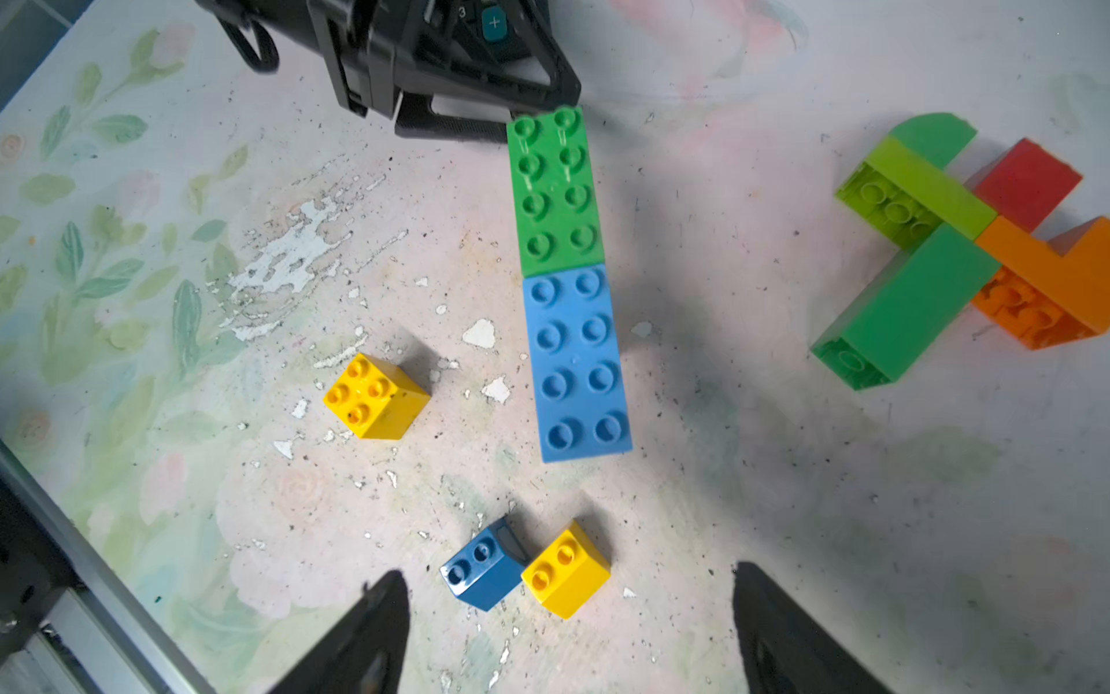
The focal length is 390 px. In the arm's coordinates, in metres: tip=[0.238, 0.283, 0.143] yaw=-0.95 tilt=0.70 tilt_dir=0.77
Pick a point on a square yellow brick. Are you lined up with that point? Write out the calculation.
Square yellow brick: pixel (374, 396)
Going straight down, the gripper lands at: (593, 512)
Offset right in the picture ~ -0.113 m
Offset up in the picture ~ 0.057 m
Picture right, in the arm's axes = (cos(yaw), sin(yaw)) = (cos(-0.95), sin(-0.95)) = (0.582, -0.813)
Picture up, in the arm's axes = (-sin(yaw), cos(yaw)) = (0.813, 0.582)
Move = offset right * picture right + offset up * picture up = -0.113 * (0.582, -0.813) + 0.057 * (0.813, 0.582) = (-0.019, 0.125) m
Target = tip + move = (0.238, 0.283) + (-0.019, 0.125) = (0.219, 0.408) m
Length of the move = sqrt((-0.019)**2 + 0.125**2) = 0.126 m
Lined up (within 0.02 m)? 0.126 >= 0.02, so no
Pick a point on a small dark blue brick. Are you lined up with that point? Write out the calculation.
Small dark blue brick: pixel (480, 571)
Going straight down, the gripper lands at: (593, 512)
Offset right in the picture ~ -0.055 m
Offset up in the picture ~ -0.023 m
Picture right, in the arm's axes = (cos(yaw), sin(yaw)) = (cos(-0.95), sin(-0.95)) = (0.582, -0.813)
Picture up, in the arm's axes = (-sin(yaw), cos(yaw)) = (0.813, 0.582)
Move = offset right * picture right + offset up * picture up = -0.055 * (0.582, -0.813) + (-0.023) * (0.813, 0.582) = (-0.051, 0.031) m
Target = tip + move = (0.238, 0.283) + (-0.051, 0.031) = (0.187, 0.314) m
Length of the move = sqrt((-0.051)**2 + 0.031**2) = 0.060 m
Lined up (within 0.02 m)? 0.060 >= 0.02, so no
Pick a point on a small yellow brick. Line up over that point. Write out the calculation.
Small yellow brick: pixel (564, 571)
Going straight down, the gripper lands at: (593, 512)
Offset right in the picture ~ -0.013 m
Offset up in the picture ~ -0.023 m
Picture right, in the arm's axes = (cos(yaw), sin(yaw)) = (cos(-0.95), sin(-0.95)) = (0.582, -0.813)
Picture up, in the arm's axes = (-sin(yaw), cos(yaw)) = (0.813, 0.582)
Move = offset right * picture right + offset up * picture up = -0.013 * (0.582, -0.813) + (-0.023) * (0.813, 0.582) = (-0.026, -0.003) m
Target = tip + move = (0.238, 0.283) + (-0.026, -0.003) = (0.212, 0.280) m
Length of the move = sqrt((-0.026)**2 + (-0.003)**2) = 0.026 m
Already lined up (within 0.02 m)? 0.026 >= 0.02, so no
